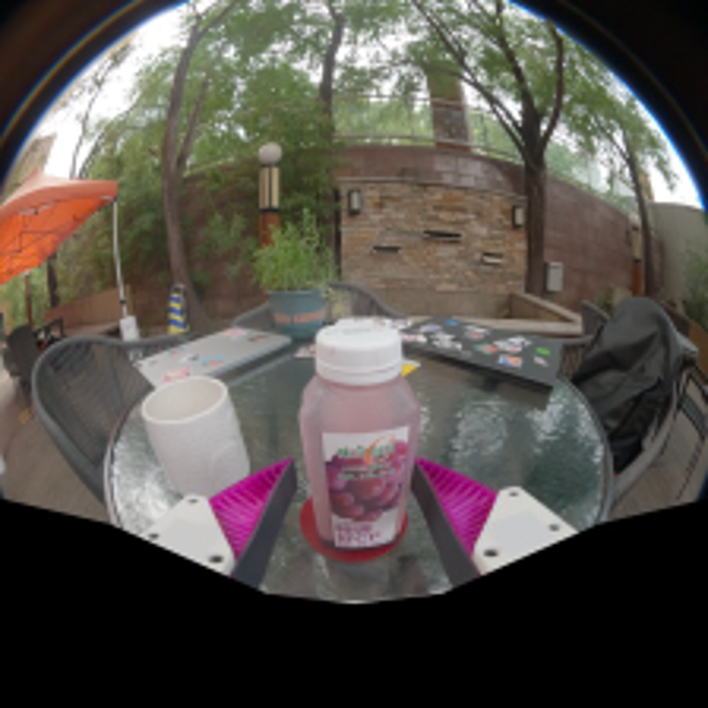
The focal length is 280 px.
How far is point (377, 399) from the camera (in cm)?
11.6
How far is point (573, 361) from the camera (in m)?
0.758
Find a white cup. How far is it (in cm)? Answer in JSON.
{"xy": [194, 425], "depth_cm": 18.2}
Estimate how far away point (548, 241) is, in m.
2.910
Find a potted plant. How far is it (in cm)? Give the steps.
Position in the image: (295, 270)
Opposite edges: (264, 290), (332, 262)
Apparent size = √((332 - 264)² + (290 - 262)²) = 74 px
Actual size ≈ 17.7 cm
Depth = focal length × actual size / apparent size = 280 × 17.7 / 74 = 67.0 cm
